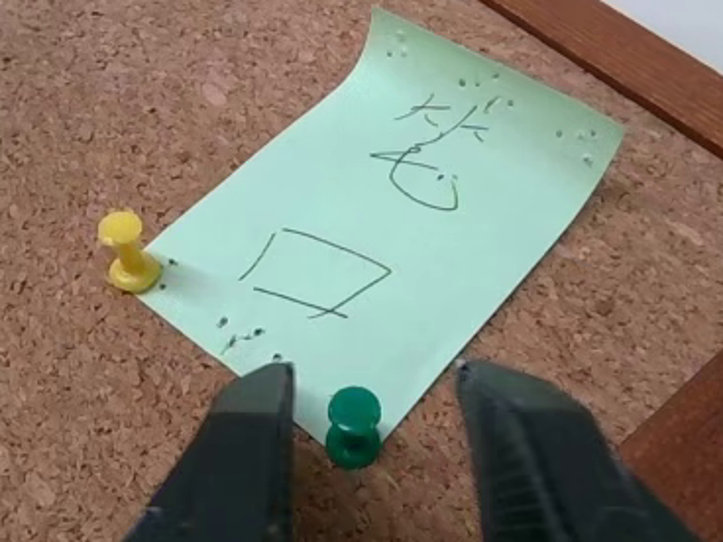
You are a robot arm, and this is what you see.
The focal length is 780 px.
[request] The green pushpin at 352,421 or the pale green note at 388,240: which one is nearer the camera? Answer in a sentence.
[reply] Depth-wise, of the green pushpin at 352,421 and the pale green note at 388,240, the nearer is the green pushpin.
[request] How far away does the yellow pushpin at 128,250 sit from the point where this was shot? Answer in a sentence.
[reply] Looking through the camera, the yellow pushpin at 128,250 is about 0.113 metres away.
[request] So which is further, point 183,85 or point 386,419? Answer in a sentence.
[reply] Between point 183,85 and point 386,419, the one lying at greater depth is point 183,85.
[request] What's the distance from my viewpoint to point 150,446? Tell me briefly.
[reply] In camera coordinates, point 150,446 has a depth of 0.105 metres.
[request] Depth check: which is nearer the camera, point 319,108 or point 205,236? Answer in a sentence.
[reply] Comparing point 319,108 and point 205,236, the smaller distance from the camera belongs to point 205,236.
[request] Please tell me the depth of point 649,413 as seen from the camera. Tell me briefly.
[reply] The camera sees point 649,413 at a depth of 0.116 metres.
